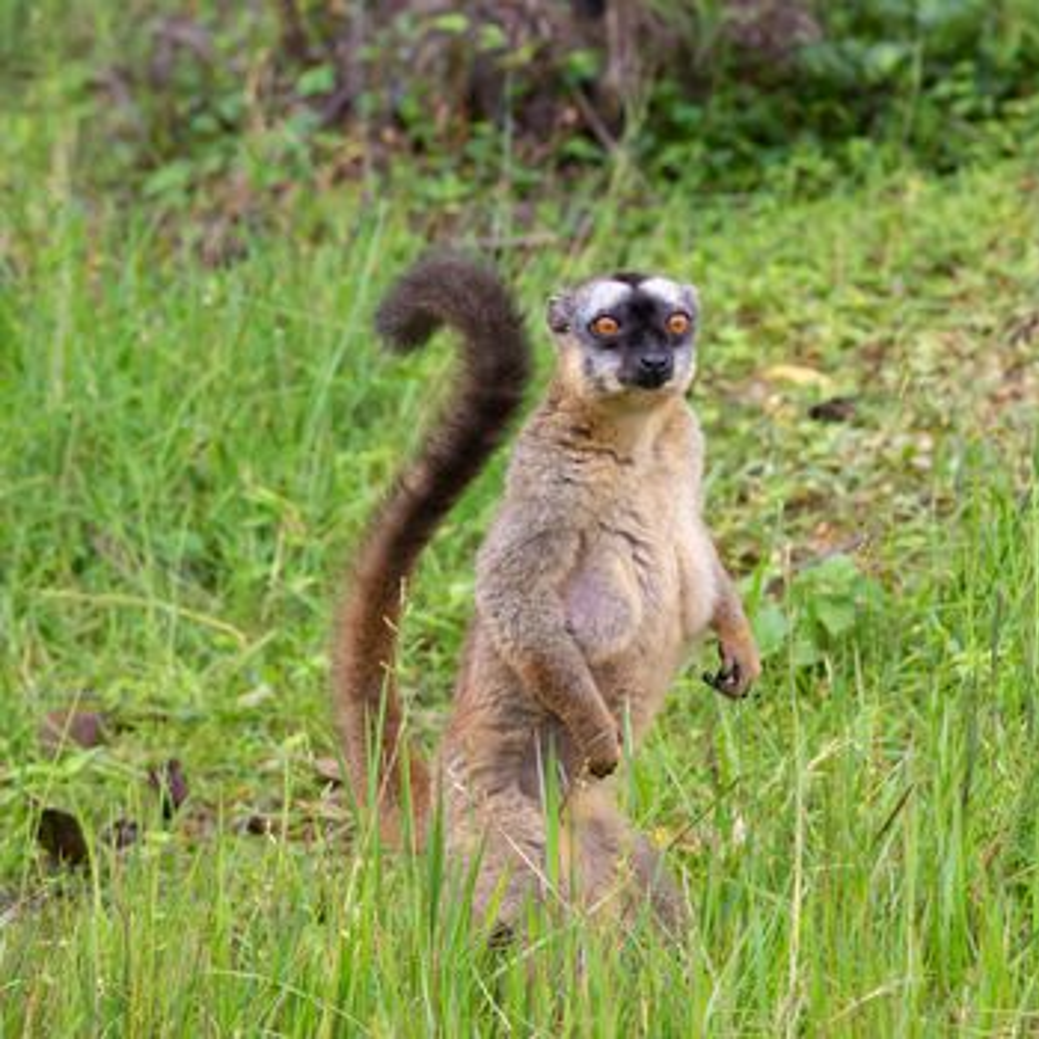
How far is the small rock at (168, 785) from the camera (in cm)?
1247.7
